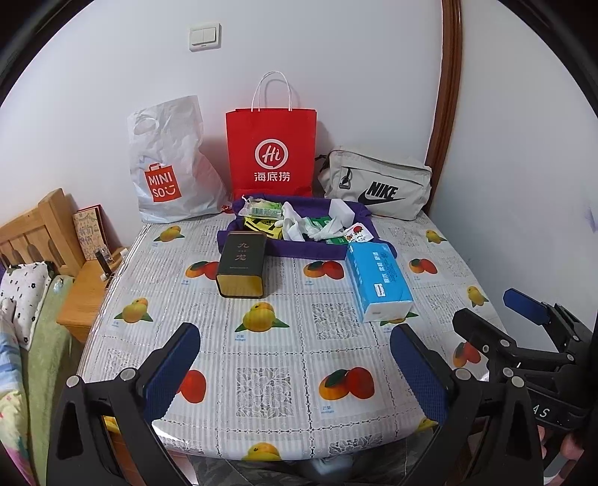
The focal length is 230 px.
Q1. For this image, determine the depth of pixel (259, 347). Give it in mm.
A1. I'd say 334 millimetres.

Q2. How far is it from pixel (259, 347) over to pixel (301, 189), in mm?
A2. About 445 millimetres apart.

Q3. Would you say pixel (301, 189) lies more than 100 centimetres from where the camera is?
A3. no

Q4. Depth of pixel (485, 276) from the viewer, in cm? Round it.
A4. It's roughly 57 centimetres from the lens.

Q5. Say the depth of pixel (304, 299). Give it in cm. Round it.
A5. The depth is 41 centimetres.

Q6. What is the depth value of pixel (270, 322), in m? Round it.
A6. 0.37 metres.

